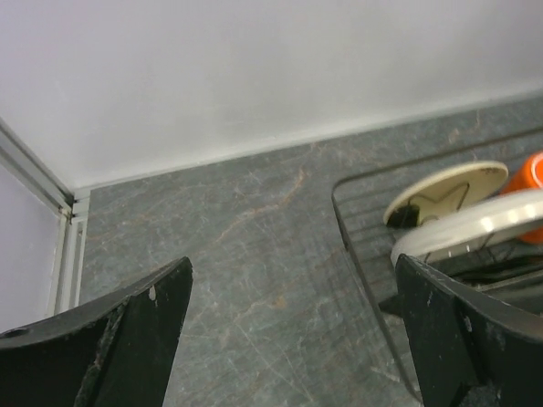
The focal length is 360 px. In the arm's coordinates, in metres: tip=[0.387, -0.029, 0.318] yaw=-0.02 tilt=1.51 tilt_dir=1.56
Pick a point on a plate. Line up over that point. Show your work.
Plate: at (459, 186)
Where the gripper would land: (317, 399)
Error right in the picture ~ 0.184 m
Error up in the picture ~ 0.217 m
Picture right, in the arm's axes = (cos(yaw), sin(yaw)) = (cos(-0.02), sin(-0.02)) = (1.000, -0.020)
Picture up, in the arm's axes = (-sin(yaw), cos(yaw)) = (0.020, 1.000)
Move = error right * picture right + error up * picture up = 0.184 * (1.000, -0.020) + 0.217 * (0.020, 1.000) = (0.188, 0.213) m
Goal = tip + move = (0.387, -0.029) + (0.188, 0.213) = (0.575, 0.184) m
Distance to move = sqrt(0.188**2 + 0.213**2) = 0.284 m
Lined up already (within 0.02 m)? 0.284 >= 0.02, so no
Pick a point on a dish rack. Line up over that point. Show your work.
Dish rack: at (361, 196)
Where the gripper would land: (317, 399)
Error right in the picture ~ 0.076 m
Error up in the picture ~ 0.277 m
Picture right, in the arm's axes = (cos(yaw), sin(yaw)) = (cos(-0.02), sin(-0.02)) = (1.000, -0.020)
Picture up, in the arm's axes = (-sin(yaw), cos(yaw)) = (0.020, 1.000)
Move = error right * picture right + error up * picture up = 0.076 * (1.000, -0.020) + 0.277 * (0.020, 1.000) = (0.082, 0.275) m
Goal = tip + move = (0.387, -0.029) + (0.082, 0.275) = (0.469, 0.246) m
Distance to move = sqrt(0.082**2 + 0.275**2) = 0.287 m
Lined up already (within 0.02 m)? 0.287 >= 0.02, so no
